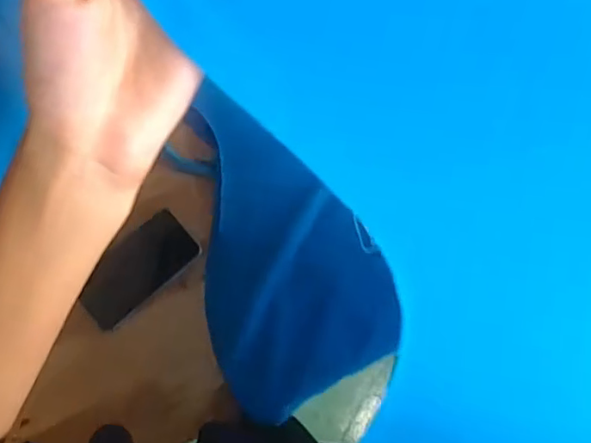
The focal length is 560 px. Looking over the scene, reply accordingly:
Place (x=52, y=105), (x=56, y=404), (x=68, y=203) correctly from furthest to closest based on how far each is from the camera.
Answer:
(x=56, y=404) > (x=68, y=203) > (x=52, y=105)

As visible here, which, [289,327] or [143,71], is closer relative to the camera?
[143,71]

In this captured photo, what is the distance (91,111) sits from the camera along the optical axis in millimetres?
213

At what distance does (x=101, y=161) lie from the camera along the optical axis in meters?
0.225

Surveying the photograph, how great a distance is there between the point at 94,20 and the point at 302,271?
46.7 cm

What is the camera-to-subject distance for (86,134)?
217mm

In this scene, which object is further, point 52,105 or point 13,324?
point 13,324

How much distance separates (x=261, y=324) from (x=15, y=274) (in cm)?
40.9

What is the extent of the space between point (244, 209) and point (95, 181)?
0.425 metres

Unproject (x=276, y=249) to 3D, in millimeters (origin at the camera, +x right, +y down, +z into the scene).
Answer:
(-24, 30, 651)

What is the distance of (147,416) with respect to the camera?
0.613 metres

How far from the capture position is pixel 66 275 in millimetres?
263

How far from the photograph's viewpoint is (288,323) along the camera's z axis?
2.102ft

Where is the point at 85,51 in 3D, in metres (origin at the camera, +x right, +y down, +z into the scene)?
(-0.081, -0.065, 0.204)

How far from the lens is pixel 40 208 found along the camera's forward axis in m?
0.235

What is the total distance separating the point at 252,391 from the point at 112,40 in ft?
1.613

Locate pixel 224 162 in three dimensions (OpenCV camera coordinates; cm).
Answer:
(-8.5, -7.0, 65.2)

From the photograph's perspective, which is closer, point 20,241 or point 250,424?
point 20,241

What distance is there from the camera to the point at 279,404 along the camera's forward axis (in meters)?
0.635

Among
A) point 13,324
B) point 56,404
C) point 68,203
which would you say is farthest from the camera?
point 56,404

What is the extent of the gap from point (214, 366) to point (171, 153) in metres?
0.246

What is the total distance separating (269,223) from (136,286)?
0.167 m

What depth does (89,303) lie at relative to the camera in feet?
2.006
